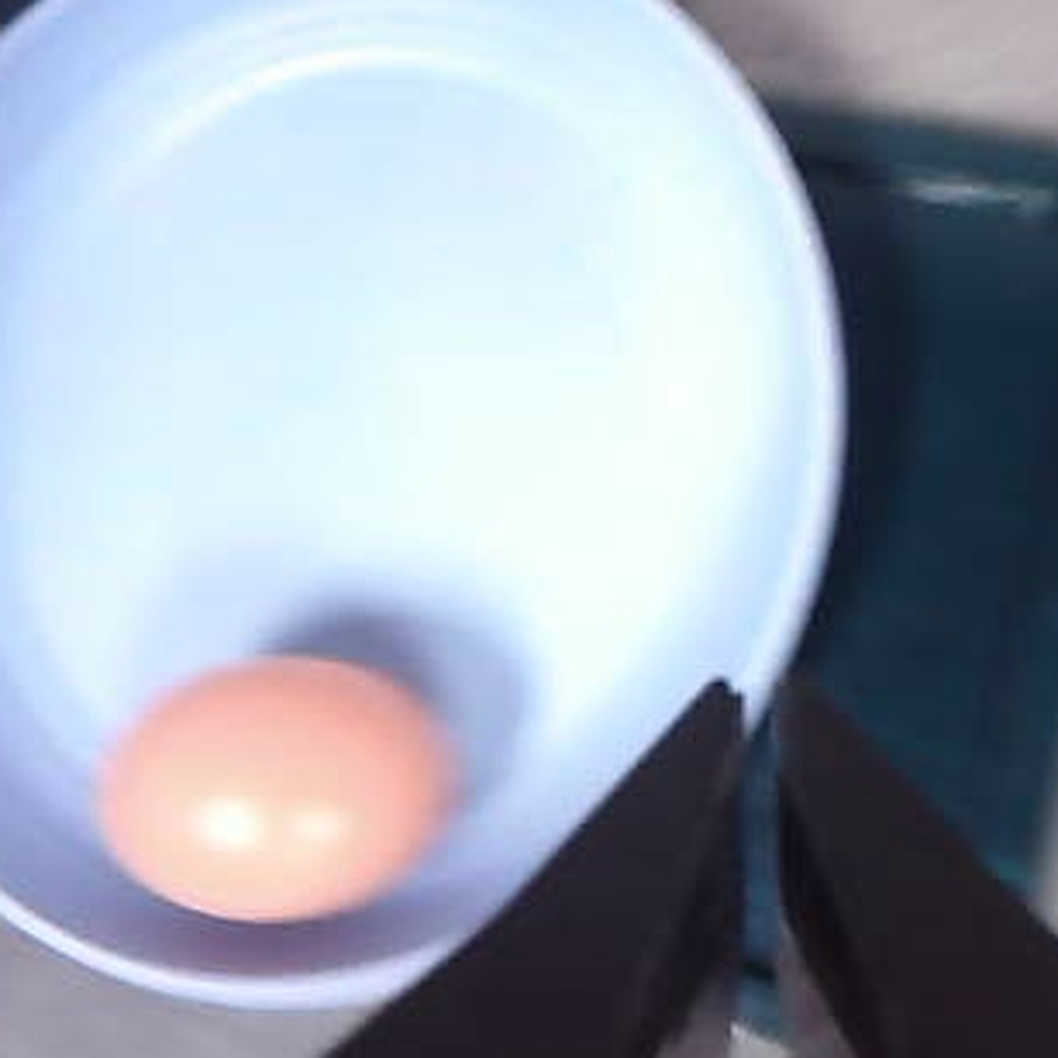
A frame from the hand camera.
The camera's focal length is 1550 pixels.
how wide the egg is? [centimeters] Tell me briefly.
Looks like 5.9 centimeters.
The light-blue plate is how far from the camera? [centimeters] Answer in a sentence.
That's 31.5 centimeters.
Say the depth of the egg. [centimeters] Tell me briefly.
Depth: 25.5 centimeters.
